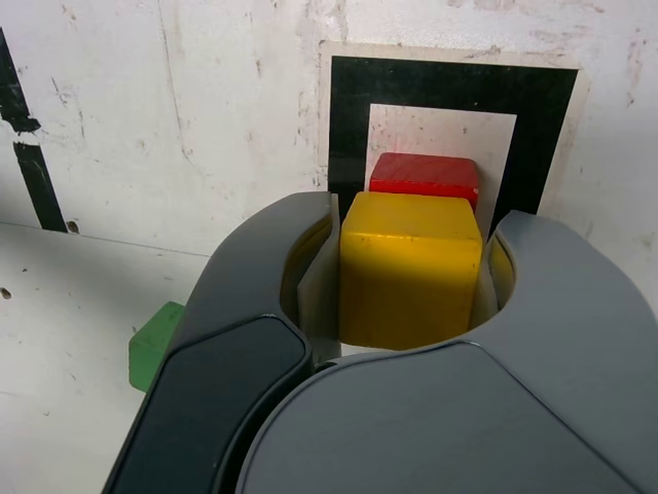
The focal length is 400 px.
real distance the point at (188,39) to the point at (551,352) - 7.5 inches.
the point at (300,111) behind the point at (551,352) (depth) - 4.8 inches.
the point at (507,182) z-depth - 7.0 inches.
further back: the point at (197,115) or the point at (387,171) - The point at (197,115).
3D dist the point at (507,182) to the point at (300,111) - 3.9 inches.
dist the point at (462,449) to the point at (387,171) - 4.7 inches.
